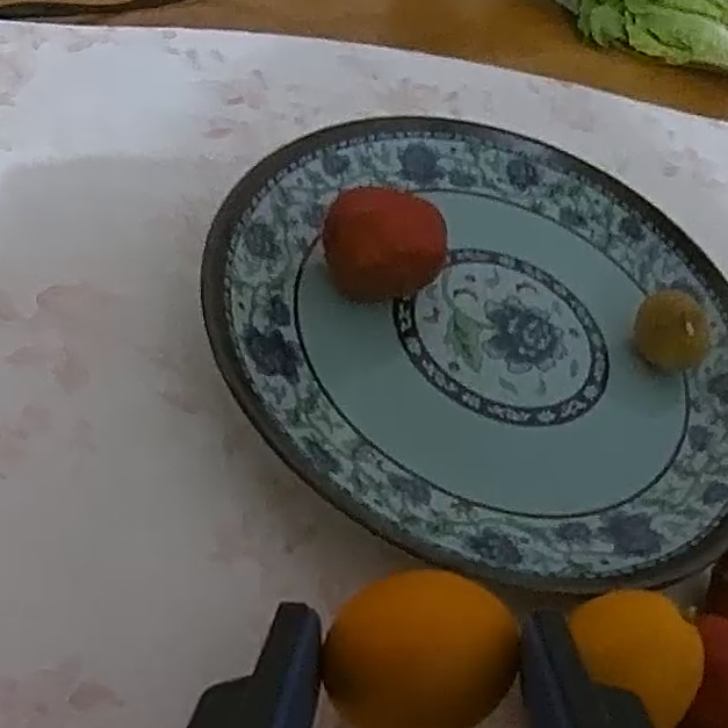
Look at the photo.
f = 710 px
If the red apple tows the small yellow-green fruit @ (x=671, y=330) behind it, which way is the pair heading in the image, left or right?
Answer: Left.
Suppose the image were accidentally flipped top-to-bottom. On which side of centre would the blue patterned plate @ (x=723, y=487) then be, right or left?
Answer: Right.
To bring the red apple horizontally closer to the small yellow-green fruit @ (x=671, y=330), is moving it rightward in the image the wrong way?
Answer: No.
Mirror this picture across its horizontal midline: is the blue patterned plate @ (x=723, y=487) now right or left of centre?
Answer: Right.
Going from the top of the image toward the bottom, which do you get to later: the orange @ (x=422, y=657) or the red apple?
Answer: The orange.
